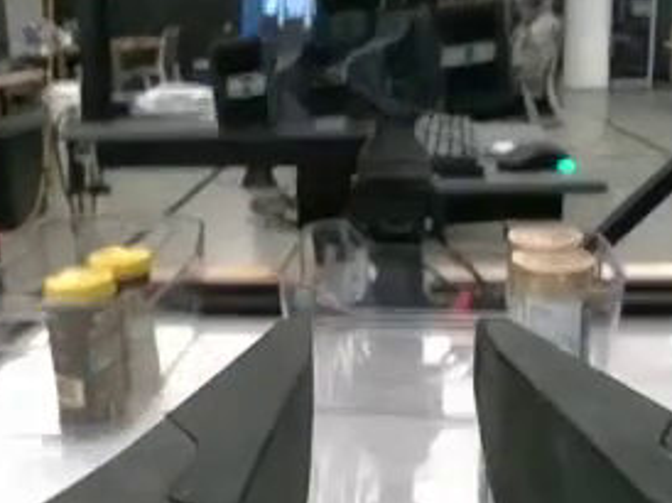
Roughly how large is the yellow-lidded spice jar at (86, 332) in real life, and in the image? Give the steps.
Real size ≈ 11.4 cm
Edge pixels: (79, 269), (97, 423)
Size in pixels = √((97 − 79)² + (423 − 269)²) = 155 px
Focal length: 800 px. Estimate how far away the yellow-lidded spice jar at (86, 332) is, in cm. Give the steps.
Distance = focal length × real size ÷ size in pixels = 800 × 11.4 ÷ 155 = 58.8 cm
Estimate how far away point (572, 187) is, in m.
1.123
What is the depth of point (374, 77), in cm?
42.9
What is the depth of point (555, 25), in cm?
459.3
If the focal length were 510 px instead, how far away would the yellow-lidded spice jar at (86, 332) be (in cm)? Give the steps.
Distance = focal length × real size ÷ size in pixels = 510 × 11.4 ÷ 155 = 37.5 cm
